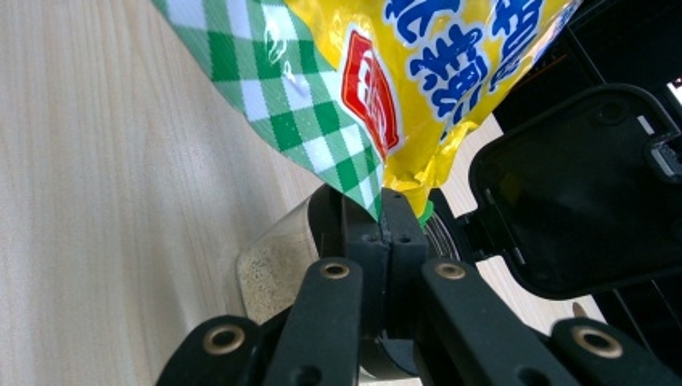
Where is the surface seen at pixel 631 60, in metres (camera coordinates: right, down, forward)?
(1.359, -0.619, 1.621)

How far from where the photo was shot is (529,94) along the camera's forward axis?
6.010 feet

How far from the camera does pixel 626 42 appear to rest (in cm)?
167.2

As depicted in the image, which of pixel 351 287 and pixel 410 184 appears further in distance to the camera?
pixel 410 184

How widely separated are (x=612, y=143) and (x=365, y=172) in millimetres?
110

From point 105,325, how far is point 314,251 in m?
0.09

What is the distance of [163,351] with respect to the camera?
138 millimetres

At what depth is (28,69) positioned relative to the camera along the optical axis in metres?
0.15

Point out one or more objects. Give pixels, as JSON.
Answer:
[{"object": "clear jar", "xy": [277, 269]}]

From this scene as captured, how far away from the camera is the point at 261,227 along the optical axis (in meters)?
0.19

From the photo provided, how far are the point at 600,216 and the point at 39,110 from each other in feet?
0.77

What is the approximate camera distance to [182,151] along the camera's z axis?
182 mm

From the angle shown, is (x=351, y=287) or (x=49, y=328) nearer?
(x=351, y=287)

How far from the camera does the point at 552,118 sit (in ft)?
0.48

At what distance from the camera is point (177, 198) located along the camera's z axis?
16.9 cm

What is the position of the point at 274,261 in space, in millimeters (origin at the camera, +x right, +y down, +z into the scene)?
(-28, 29, 146)

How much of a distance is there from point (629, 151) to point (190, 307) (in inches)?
7.34

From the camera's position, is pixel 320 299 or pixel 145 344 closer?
pixel 320 299
